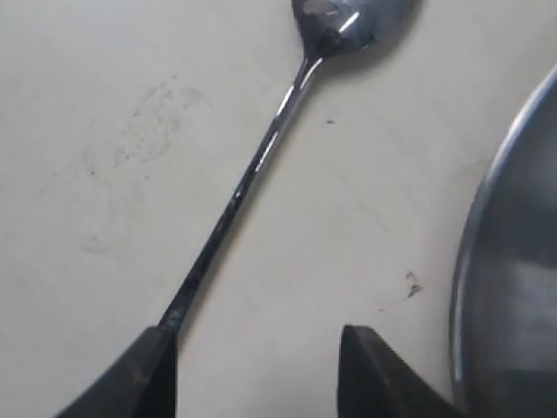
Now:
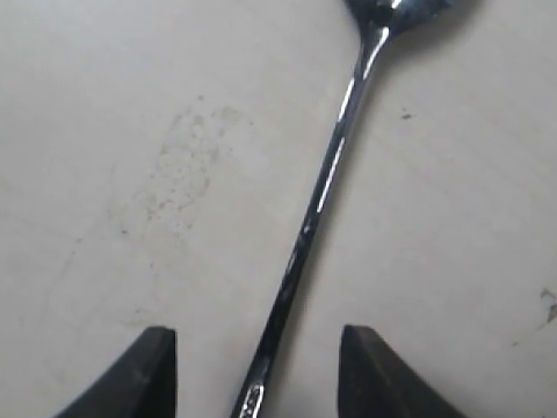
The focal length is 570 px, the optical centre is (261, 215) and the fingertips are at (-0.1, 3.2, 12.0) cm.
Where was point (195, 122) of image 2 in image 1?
[166, 95]
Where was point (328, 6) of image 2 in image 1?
[285, 26]
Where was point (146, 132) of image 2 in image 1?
[125, 96]
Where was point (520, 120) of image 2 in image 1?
[413, 141]
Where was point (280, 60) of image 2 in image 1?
[240, 61]
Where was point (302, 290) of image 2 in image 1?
[226, 244]
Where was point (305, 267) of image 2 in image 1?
[232, 226]
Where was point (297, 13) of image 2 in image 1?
[260, 27]
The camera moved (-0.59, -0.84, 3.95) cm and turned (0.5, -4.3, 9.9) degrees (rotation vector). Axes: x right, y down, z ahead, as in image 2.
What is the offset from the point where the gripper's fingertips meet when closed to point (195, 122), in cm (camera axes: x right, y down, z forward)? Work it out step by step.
Same point in image 1: (166, 95)
Lens distortion: small
With the camera's turn undone = (166, 95) rotated by (-0.5, 4.3, -9.9) degrees = (191, 116)
Disparity in y = 116 - 122 = -6 px, too small to triangulate
Depth ~ 14.9 cm
Right of the camera = (x - centre x) * depth / focal length = (195 - 261) * 14.9 / 570 = -1.7 cm
Down from the camera = (y - centre y) * depth / focal length = (122 - 215) * 14.9 / 570 = -2.4 cm
Offset = (right, down, depth) - fingertips = (-1.7, -2.4, 14.9) - (-0.1, 3.2, 12.0) = (-1.6, -5.6, 2.9) cm
Between the fingers? no
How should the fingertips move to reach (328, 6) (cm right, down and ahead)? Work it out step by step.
Same point in image 1: (285, 26)
Lens distortion: small
With the camera's turn undone = (285, 26) rotated by (-0.5, 4.3, -9.9) degrees = (295, 26)
Disparity in x = 295 - 328 = -33 px
Pixels from centre = 295 - 261 = 34 px
Depth = (focal length * move right - pixels from centre * move ahead) / disparity = (570 * (-0.59) - 34 * 3.95) / (-33) = (-336.3 - 134.3) / (-33) = -470.6 / (-33) = 14.3 cm
Right of the camera = (x - centre x) * depth / focal length = (328 - 261) * 14.3 / 570 = 1.7 cm
Down from the camera = (y - centre y) * depth / focal length = (6 - 215) * 14.3 / 570 = -5.2 cm
Offset = (right, down, depth) - fingertips = (1.7, -5.2, 14.3) - (-0.1, 3.2, 12.0) = (1.8, -8.4, 2.3) cm
Between the fingers? no
